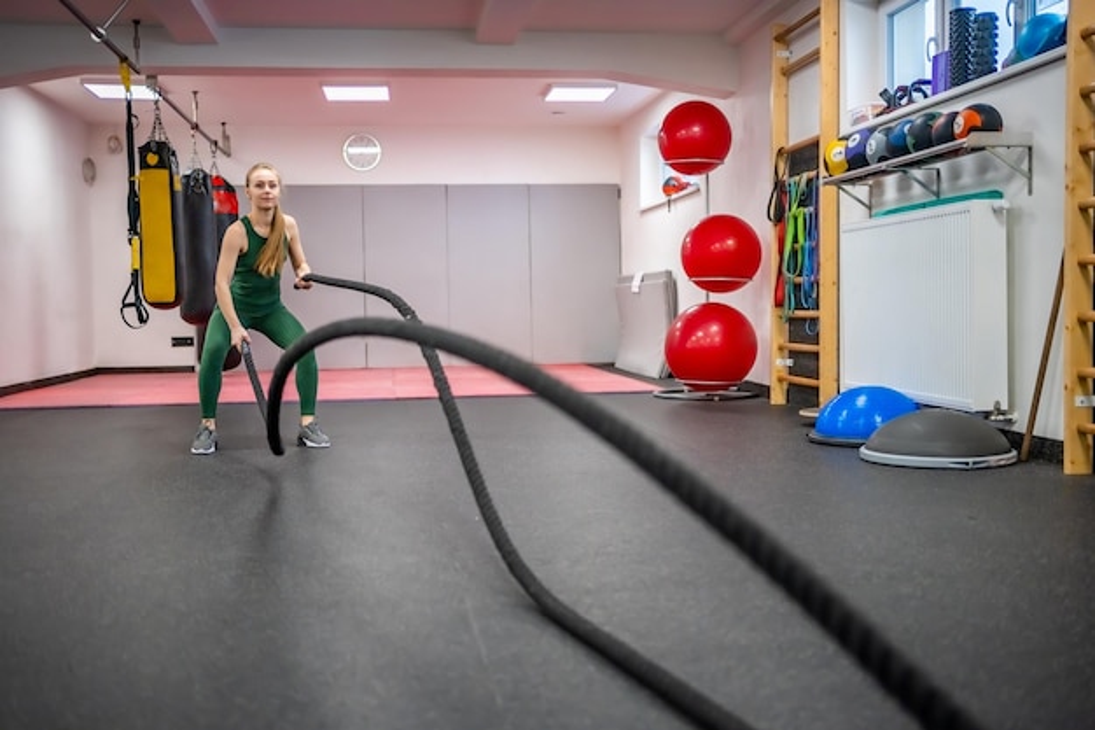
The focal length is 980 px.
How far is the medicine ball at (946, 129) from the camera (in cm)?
400.0
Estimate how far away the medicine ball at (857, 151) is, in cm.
469.5
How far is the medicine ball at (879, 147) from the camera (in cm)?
445.3
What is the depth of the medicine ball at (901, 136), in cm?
430.1
